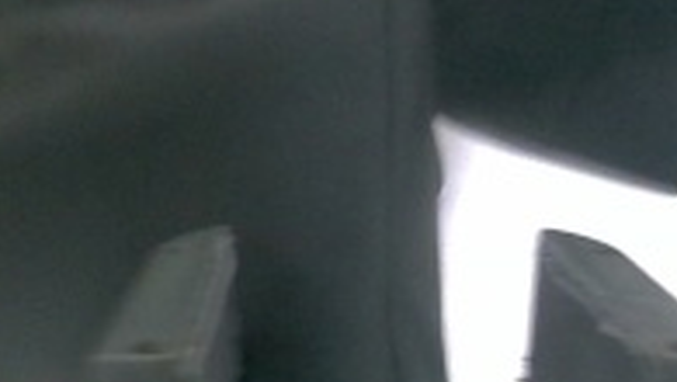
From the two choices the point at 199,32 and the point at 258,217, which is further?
the point at 199,32

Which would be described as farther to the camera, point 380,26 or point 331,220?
point 380,26

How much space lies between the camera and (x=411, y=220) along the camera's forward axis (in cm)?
11.5

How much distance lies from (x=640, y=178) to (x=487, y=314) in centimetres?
3.9

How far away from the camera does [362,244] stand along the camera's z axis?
0.360ft

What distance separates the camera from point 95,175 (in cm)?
13.9

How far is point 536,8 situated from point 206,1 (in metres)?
0.07

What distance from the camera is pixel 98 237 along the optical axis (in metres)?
0.13

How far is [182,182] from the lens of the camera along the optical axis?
135 millimetres

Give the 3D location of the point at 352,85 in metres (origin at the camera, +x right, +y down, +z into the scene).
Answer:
(0.002, -0.019, 0.138)

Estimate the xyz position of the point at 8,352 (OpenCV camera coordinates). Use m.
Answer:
(-0.055, 0.027, 0.122)

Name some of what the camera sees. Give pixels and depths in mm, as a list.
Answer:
- cloth (12, 46): 163 mm

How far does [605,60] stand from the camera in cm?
14.9

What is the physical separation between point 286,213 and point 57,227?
44mm

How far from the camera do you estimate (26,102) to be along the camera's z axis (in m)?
0.15

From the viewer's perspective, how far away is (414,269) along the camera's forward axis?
4.08 inches
